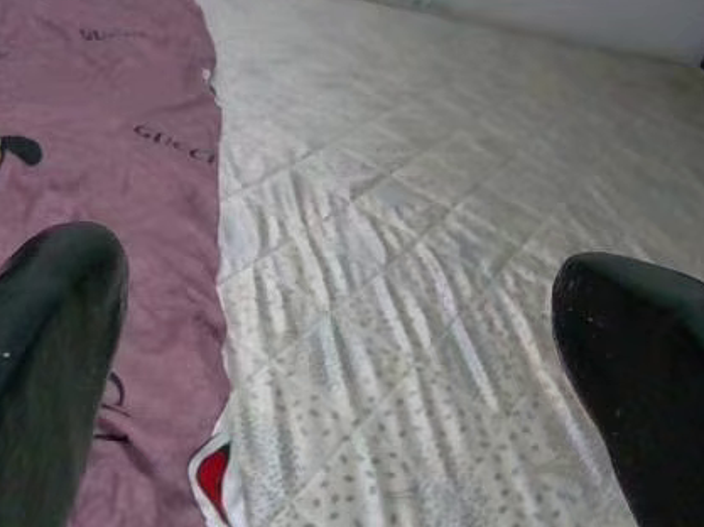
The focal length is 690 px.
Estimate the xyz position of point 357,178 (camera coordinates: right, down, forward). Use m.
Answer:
(0.006, -0.109, 0.869)

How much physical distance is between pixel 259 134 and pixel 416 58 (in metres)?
0.48

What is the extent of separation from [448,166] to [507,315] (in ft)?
0.94

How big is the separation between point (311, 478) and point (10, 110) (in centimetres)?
51.7

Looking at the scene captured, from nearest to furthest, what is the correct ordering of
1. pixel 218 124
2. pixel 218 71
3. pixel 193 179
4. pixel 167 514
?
pixel 167 514 → pixel 193 179 → pixel 218 124 → pixel 218 71

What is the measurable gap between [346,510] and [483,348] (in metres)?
0.25

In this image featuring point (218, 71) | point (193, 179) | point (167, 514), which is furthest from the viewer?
point (218, 71)

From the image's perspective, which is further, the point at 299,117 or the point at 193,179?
the point at 299,117

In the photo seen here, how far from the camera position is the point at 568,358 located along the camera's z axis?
0.10 metres

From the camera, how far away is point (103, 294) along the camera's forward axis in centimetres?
9.1

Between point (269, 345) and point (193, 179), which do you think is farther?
point (193, 179)

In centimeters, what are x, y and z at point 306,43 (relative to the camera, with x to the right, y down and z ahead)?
(-7.8, -37.9, 115.6)

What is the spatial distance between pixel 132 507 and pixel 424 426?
0.891 feet

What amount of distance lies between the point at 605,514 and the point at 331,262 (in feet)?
1.11

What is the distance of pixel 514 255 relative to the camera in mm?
838

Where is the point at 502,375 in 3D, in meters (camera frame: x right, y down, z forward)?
(0.143, 0.107, 0.677)

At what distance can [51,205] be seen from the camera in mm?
629

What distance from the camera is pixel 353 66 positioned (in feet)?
3.71

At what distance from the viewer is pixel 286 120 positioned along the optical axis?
930 millimetres

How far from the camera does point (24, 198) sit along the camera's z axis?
0.63 m

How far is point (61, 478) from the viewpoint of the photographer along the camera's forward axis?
0.08 metres

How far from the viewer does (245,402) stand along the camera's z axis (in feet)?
1.84

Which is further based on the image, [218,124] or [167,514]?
[218,124]
